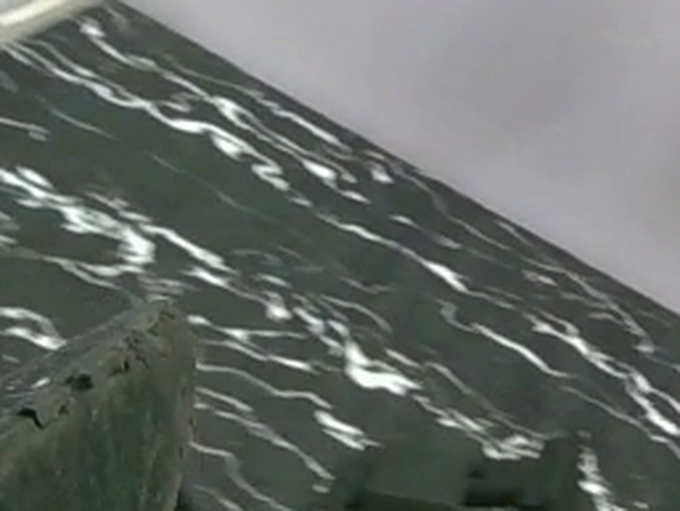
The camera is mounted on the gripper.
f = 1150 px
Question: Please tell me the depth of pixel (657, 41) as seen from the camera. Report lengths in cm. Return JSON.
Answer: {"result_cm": 76.4}

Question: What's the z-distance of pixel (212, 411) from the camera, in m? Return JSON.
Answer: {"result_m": 0.548}

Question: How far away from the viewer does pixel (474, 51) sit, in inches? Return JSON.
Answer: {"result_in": 31.8}

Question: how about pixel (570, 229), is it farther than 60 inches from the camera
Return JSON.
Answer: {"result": false}

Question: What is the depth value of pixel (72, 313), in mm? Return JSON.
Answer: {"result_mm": 564}

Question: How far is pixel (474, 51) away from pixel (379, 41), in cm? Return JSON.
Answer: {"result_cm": 7.0}

